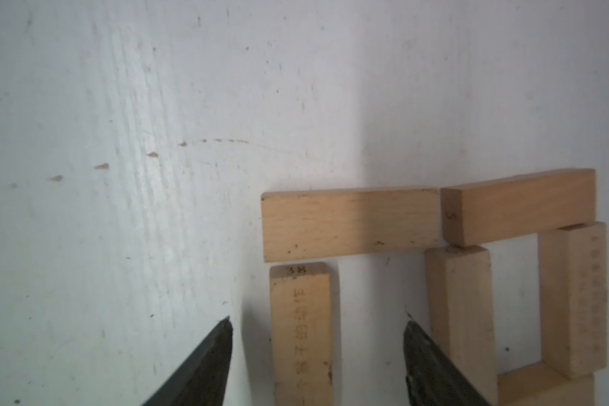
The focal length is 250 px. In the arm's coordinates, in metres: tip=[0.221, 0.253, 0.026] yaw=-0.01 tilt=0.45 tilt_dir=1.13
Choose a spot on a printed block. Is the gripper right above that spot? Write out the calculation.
Printed block: at (300, 339)
Going straight down, the gripper lands at: (311, 328)
Gap right in the picture ≈ -0.005 m
Gap up in the picture ≈ -0.004 m
Picture right, in the arm's axes = (cos(yaw), sin(yaw)) = (cos(-0.01), sin(-0.01)) = (1.000, -0.010)
Picture up, in the arm's axes = (-sin(yaw), cos(yaw)) = (0.010, 1.000)
Move = gap right × picture right + gap up × picture up = -0.005 × (1.000, -0.010) + (-0.004) × (0.010, 1.000) = (-0.005, -0.004) m
New position = tip + move = (0.221, 0.253) + (-0.005, -0.004) = (0.216, 0.249) m
Length of the move = √((-0.005)² + (-0.004)²) = 0.006 m
Lined up (within 0.02 m)? 0.006 < 0.02, so yes
